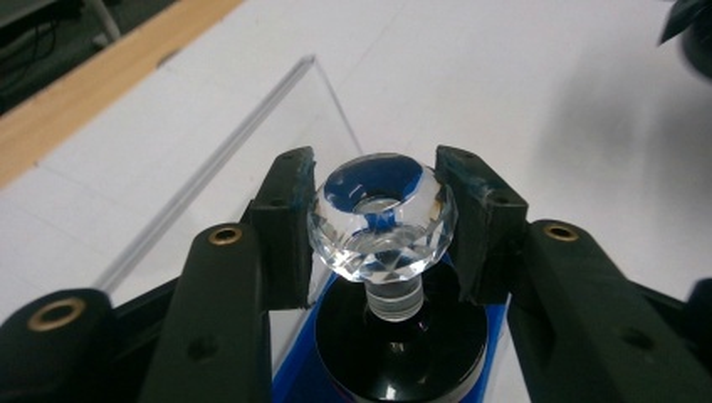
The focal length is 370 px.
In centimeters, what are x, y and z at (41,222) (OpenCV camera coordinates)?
(-19.2, 1.2, 22.0)

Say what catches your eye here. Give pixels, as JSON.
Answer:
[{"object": "clear faceted knob", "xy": [382, 220]}]

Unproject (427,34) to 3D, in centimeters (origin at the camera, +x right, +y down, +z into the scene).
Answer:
(6.3, -15.0, 32.5)

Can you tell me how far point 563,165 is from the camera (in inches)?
9.33

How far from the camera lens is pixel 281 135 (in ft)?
0.844

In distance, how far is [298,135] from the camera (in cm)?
25.7

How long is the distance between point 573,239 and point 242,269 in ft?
0.217

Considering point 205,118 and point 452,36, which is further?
point 452,36

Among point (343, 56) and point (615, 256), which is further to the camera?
point (343, 56)

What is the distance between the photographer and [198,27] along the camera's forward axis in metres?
0.361

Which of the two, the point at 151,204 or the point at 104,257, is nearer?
the point at 104,257

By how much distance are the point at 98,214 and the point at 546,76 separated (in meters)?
0.335

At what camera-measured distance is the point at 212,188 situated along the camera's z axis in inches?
9.12

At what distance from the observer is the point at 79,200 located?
0.751ft

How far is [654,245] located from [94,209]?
33.1 cm

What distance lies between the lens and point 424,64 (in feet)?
0.985

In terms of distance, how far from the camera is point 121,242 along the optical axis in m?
0.211

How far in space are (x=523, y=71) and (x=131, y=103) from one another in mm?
310
